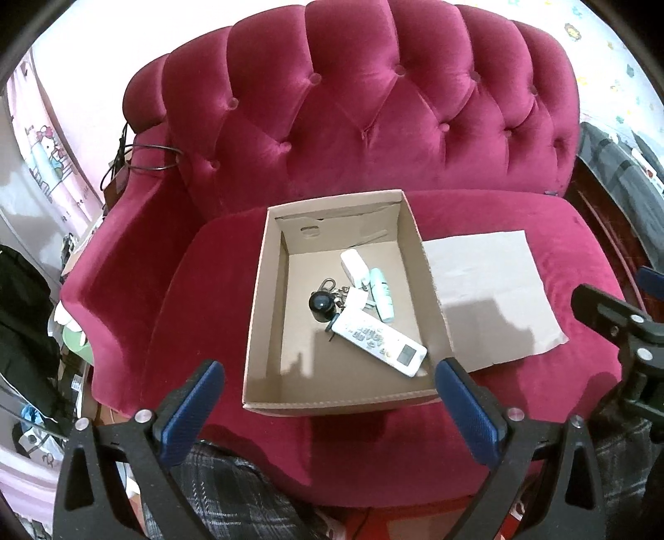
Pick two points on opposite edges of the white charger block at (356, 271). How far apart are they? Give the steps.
True size ≈ 6.5 cm
Edge pixels: (345, 251), (365, 286)
Size in the image = sqrt((365 - 345)^2 + (286 - 251)^2) = 40 px
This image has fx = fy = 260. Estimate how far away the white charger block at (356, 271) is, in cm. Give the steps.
Depth = focal length * true size / size in the image = 260 * 6.5 / 40 = 42.2 cm
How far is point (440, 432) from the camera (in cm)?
26.5
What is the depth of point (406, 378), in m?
0.313
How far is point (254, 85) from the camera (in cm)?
40.0
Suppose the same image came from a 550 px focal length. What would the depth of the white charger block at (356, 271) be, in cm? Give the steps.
Depth = focal length * true size / size in the image = 550 * 6.5 / 40 = 89.4 cm
